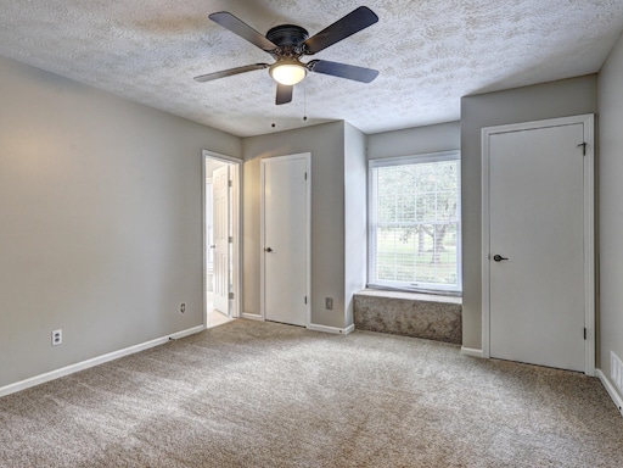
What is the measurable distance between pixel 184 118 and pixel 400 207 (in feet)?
9.22

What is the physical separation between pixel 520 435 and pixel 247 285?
3.47 meters

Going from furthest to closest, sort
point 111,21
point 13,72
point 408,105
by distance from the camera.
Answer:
point 408,105, point 13,72, point 111,21

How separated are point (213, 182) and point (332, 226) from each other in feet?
7.03

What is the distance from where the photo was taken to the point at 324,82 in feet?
10.6

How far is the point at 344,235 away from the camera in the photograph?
14.2 ft

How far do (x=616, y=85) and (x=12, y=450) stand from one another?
14.5 feet

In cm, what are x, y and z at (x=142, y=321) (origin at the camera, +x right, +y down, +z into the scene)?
(-171, 88, 360)

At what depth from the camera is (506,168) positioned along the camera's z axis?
11.4 ft

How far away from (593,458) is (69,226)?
3.82 m

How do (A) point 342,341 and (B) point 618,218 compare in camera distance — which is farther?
(A) point 342,341

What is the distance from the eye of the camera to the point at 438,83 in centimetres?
332

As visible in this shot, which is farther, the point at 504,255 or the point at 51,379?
the point at 504,255

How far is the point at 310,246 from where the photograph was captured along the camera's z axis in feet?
14.9

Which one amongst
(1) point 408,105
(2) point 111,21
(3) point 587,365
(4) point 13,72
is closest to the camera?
(2) point 111,21

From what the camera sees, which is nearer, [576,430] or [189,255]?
[576,430]

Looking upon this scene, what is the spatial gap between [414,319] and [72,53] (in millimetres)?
3984

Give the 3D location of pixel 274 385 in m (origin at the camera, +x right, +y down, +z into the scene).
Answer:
(-0.29, 1.17, 2.84)

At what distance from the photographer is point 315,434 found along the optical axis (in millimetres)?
2175

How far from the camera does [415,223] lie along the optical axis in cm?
463

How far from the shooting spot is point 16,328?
8.49 feet

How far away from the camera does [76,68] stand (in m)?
2.77

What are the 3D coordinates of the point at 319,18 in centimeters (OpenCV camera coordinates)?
(4, -130, 225)
